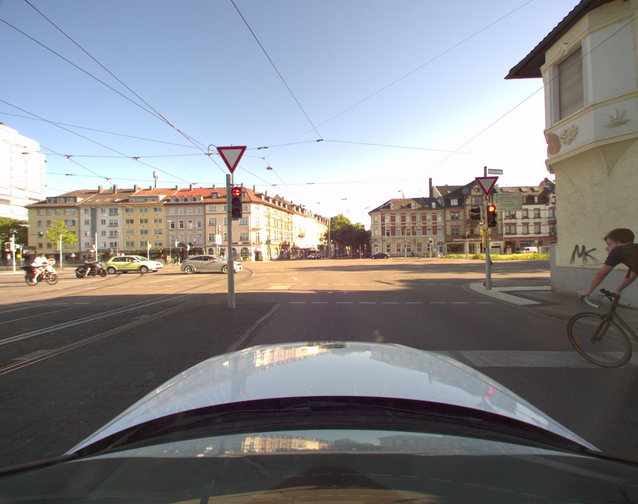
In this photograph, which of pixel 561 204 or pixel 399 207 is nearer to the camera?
pixel 561 204

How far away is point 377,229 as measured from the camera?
58550 mm

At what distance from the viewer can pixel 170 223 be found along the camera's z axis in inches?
2309

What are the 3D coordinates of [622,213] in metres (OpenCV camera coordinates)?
(7.34, -0.91, 5.87)

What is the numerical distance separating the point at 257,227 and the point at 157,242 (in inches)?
969

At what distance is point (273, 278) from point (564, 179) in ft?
39.9

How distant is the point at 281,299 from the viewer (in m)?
7.54

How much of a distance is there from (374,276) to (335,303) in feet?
24.3

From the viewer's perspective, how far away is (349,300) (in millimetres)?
7406

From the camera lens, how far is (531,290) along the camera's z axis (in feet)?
26.5

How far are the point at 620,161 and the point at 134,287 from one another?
1700 centimetres

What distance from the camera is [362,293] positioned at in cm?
849

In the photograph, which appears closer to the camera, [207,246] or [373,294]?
[373,294]

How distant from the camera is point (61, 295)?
900cm

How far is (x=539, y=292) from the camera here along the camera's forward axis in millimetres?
7773

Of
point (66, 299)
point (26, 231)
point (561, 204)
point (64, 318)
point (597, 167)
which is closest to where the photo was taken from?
point (64, 318)

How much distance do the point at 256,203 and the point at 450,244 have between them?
50.7 m

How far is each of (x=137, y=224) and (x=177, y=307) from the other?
220 ft

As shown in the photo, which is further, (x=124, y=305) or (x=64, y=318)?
(x=124, y=305)

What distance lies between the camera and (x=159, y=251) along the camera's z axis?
5694 cm

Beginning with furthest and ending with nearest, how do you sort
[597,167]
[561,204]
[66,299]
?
[66,299] → [561,204] → [597,167]

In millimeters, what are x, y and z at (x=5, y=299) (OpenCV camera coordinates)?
(-11326, 1733, 8490)

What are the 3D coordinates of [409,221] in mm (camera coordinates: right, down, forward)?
(20678, -6905, 57564)
